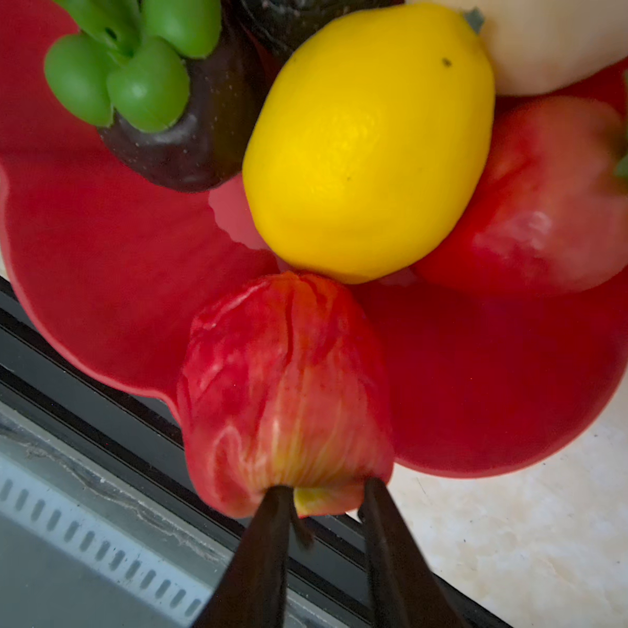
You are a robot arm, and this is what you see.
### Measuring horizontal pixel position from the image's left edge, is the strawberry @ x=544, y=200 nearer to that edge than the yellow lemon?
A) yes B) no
B)

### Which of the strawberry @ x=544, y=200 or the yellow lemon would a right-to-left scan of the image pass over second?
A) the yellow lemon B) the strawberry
A)

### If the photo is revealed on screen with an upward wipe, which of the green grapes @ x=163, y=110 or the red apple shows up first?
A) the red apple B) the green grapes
A)

